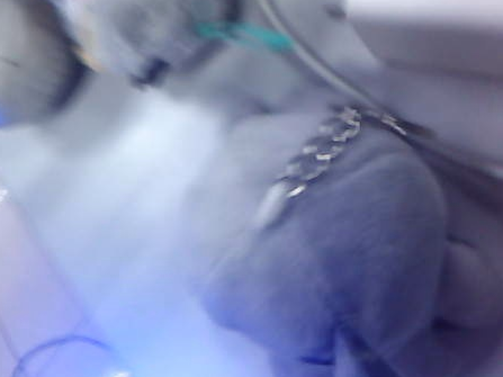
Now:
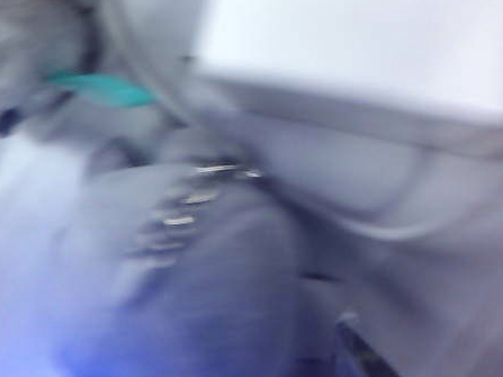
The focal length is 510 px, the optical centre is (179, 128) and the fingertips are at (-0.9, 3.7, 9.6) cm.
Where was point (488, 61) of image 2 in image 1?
out of view
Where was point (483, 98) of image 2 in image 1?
out of view
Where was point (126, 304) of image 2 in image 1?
[265, 230]
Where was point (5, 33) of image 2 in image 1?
out of view
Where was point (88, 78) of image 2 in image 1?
[233, 30]
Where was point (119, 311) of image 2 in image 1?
[258, 237]
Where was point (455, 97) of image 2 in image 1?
out of view
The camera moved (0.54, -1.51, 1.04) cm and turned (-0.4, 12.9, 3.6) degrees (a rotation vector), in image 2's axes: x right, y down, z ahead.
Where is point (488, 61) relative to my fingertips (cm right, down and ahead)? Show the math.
Match in image 1: out of view, so can't triangulate
Estimated depth ~ 9.8 cm
Right of the camera = (x - centre x) * depth / focal length = (488 - 179) * 9.8 / 510 = 5.9 cm
Down from the camera = (y - centre y) * depth / focal length = (61 - 128) * 9.8 / 510 = -1.3 cm
Offset = (right, down, depth) - fingertips = (5.9, -1.3, 9.8) - (-0.9, 3.7, 9.6) = (6.8, -5.0, 0.2) cm
Between the fingers? no
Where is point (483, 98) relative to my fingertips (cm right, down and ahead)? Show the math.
Match in image 1: out of view, so can't triangulate
Estimated depth ~ 9.8 cm
Right of the camera = (x - centre x) * depth / focal length = (483 - 179) * 9.8 / 510 = 5.8 cm
Down from the camera = (y - centre y) * depth / focal length = (98 - 128) * 9.8 / 510 = -0.6 cm
Offset = (right, down, depth) - fingertips = (5.8, -0.6, 9.8) - (-0.9, 3.7, 9.6) = (6.7, -4.3, 0.2) cm
Between the fingers? no
